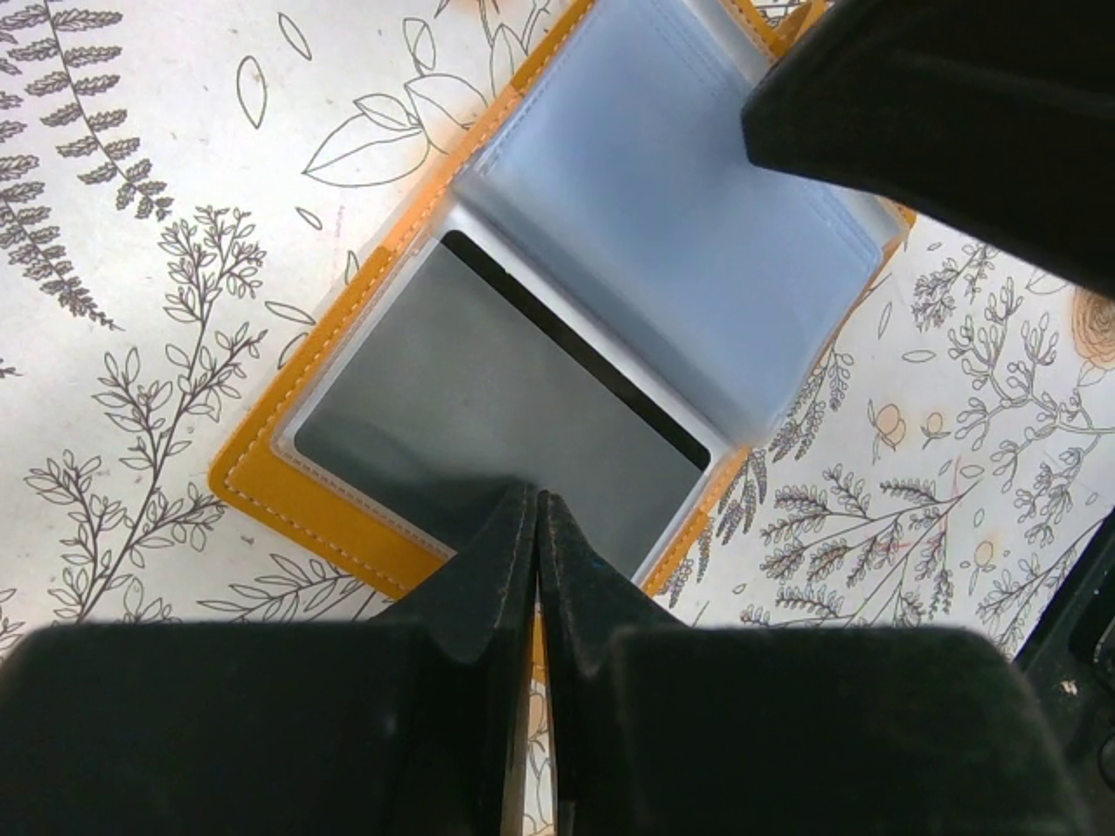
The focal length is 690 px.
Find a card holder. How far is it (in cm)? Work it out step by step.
Pixel: (706, 270)
Edge pixels: (427, 180), (765, 434)
Size in pixels = √((765 − 427)² + (434 − 180)²) = 423 px
Real size ≈ 9.9 cm
Depth = focal length × real size ÷ size in pixels = 690 × 9.9 ÷ 423 = 16.1 cm
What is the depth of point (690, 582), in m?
0.182
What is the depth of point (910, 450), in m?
0.208
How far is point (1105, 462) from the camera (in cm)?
24.9
